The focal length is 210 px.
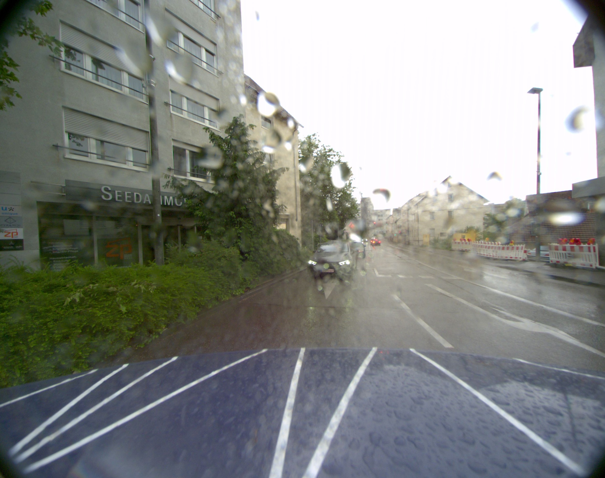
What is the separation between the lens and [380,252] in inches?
1009

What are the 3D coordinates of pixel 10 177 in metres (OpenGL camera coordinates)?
(-7.91, 1.71, -5.72)

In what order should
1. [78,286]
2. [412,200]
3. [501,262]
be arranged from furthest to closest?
1. [412,200]
2. [501,262]
3. [78,286]

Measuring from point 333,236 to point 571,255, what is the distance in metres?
30.4

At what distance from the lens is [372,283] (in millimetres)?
8209

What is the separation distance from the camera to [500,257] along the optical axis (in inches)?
598

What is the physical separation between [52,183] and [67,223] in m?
8.75

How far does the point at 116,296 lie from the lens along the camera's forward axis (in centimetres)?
328

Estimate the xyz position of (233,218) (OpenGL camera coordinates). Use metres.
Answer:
(-2.47, 0.82, -7.51)

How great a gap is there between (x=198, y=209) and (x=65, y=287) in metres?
4.49

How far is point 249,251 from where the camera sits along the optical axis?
6646mm

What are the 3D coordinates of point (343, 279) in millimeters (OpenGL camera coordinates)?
(1698, -1626, -9134)

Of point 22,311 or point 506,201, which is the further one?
point 506,201

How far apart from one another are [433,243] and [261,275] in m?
31.4

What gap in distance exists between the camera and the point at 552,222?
982 inches

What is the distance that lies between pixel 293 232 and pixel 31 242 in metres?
13.8

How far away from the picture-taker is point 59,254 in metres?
8.19

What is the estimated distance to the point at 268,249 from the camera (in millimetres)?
7762

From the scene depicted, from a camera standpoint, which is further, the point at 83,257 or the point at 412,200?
the point at 412,200

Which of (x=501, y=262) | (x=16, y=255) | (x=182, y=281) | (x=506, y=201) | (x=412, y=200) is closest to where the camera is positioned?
(x=182, y=281)

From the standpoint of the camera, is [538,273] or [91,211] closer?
[91,211]

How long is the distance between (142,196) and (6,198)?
2.99 metres

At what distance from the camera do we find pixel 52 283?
3.19 m
